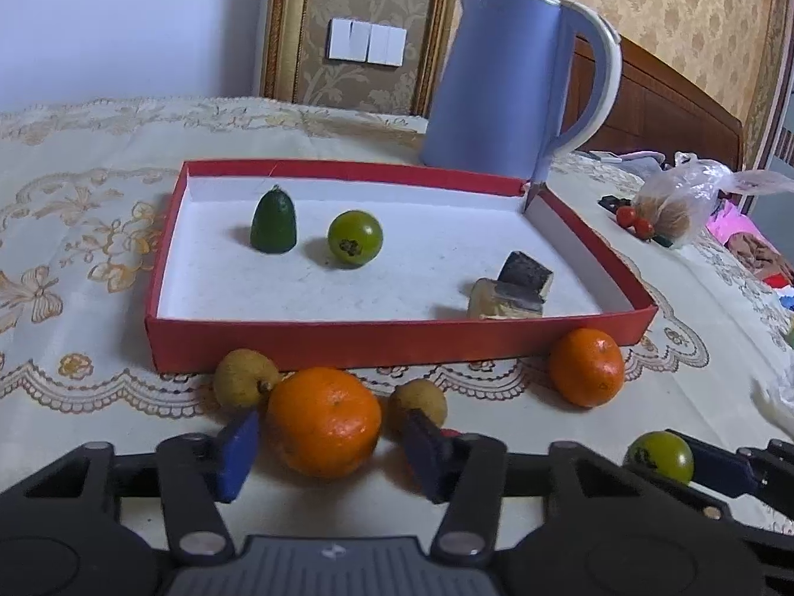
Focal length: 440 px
> Not the length, the width: how wide is the round green fruit @ (353, 238)? I need it in centimeters. Return JSON.
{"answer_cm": 3.4}
> From this photo, how wide is the large orange @ (323, 420)? I need it in centimeters. Return JSON.
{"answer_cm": 4.2}
> Give me the depth of the round green fruit @ (353, 238). I need it in centimeters. Return JSON.
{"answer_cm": 26.4}
